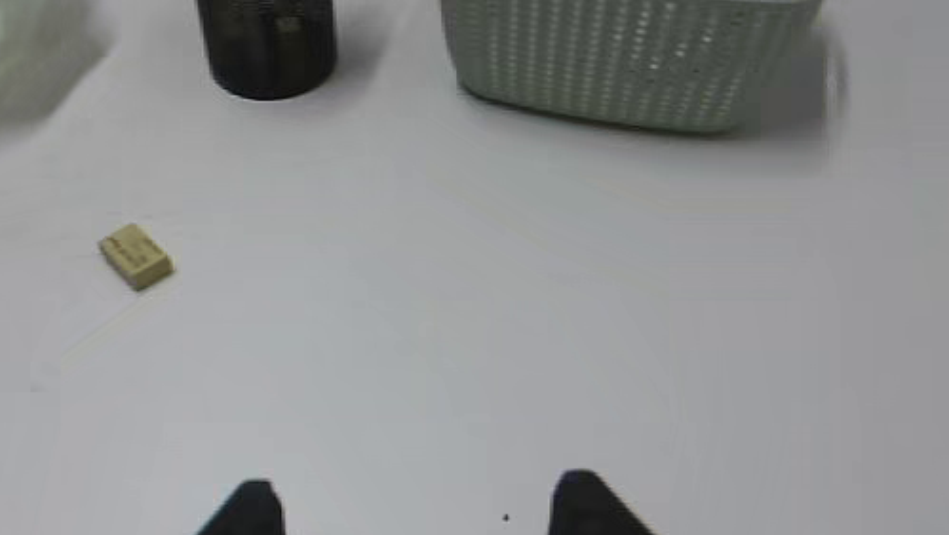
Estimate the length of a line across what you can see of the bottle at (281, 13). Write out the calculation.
Physical span: about 7.0 cm
Opposite edges: (202, 20), (331, 9)
Span in the image = sqrt((331 - 202)^2 + (20 - 9)^2) = 129 px
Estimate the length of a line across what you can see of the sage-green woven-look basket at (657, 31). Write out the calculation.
Physical span: about 17.8 cm
Opposite edges: (445, 33), (805, 33)
Span in the image = 805 - 445 = 360 px
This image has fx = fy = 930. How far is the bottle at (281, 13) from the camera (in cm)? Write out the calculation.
Depth = focal length * physical span / span in the image = 930 * 7.0 / 129 = 50.5 cm
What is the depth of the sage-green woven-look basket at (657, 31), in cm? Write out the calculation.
Depth = focal length * physical span / span in the image = 930 * 17.8 / 360 = 46.0 cm
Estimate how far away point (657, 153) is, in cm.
50.0
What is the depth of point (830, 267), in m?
0.449
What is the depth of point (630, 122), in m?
0.508
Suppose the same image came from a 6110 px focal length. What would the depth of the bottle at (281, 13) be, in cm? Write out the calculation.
Depth = focal length * physical span / span in the image = 6110 * 7.0 / 129 = 331.6 cm
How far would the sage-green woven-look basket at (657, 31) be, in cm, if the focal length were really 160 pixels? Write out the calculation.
Depth = focal length * physical span / span in the image = 160 * 17.8 / 360 = 7.9 cm
